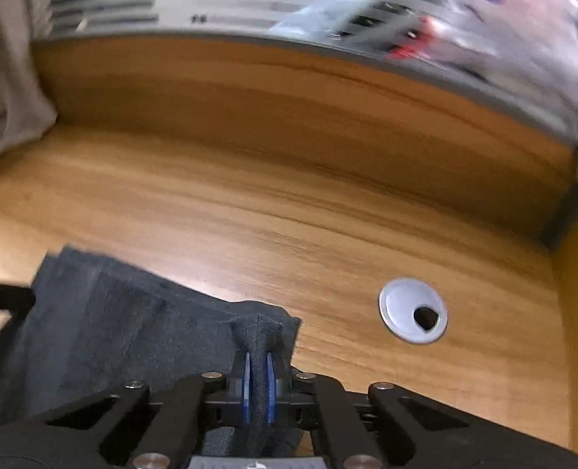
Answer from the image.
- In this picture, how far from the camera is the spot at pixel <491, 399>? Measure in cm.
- About 19.5 centimetres.
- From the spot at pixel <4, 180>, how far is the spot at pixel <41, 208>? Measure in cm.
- About 12.6 centimetres.
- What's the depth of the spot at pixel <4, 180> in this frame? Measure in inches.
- About 14.0 inches.
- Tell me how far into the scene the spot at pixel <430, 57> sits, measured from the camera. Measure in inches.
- About 12.7 inches.
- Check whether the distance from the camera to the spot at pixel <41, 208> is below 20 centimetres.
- Nope.
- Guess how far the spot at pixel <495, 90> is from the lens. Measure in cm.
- About 29.2 centimetres.
